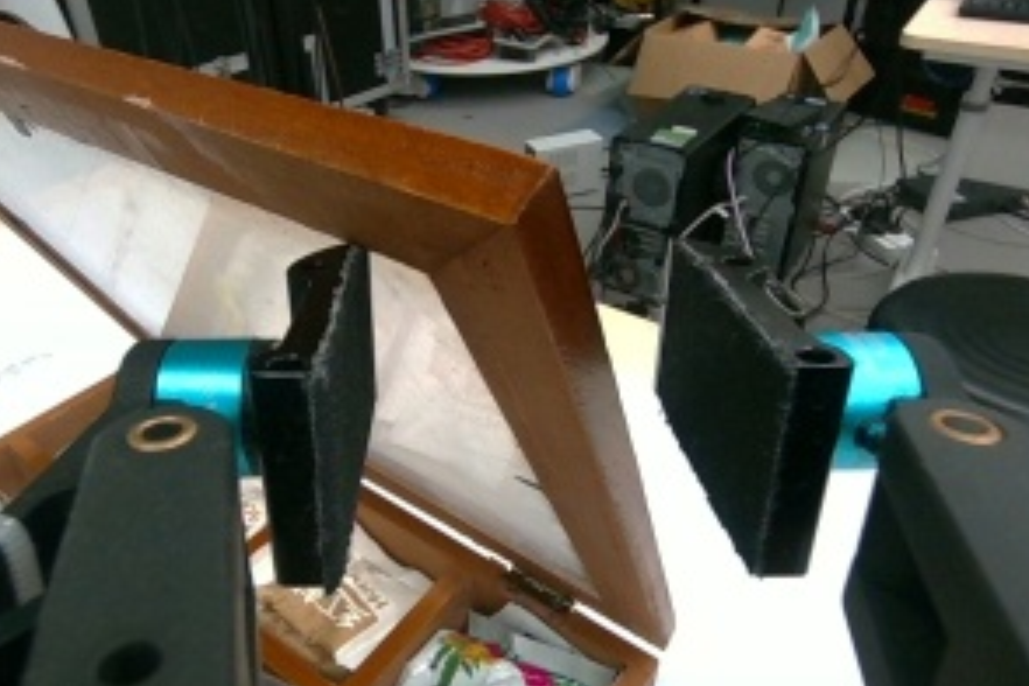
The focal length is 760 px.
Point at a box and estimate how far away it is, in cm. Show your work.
Pixel: (712, 47)
Edge pixels: (637, 61), (860, 49)
Size in pixels = √((860 − 637)² + (61 − 49)²) = 223 px
Actual size ≈ 67.8 cm
Distance from the camera = focal length × actual size / size in pixels = 760 × 67.8 / 223 = 231.1 cm
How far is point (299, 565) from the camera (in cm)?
8.4
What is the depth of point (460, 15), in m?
2.871
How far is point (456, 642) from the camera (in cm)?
22.9
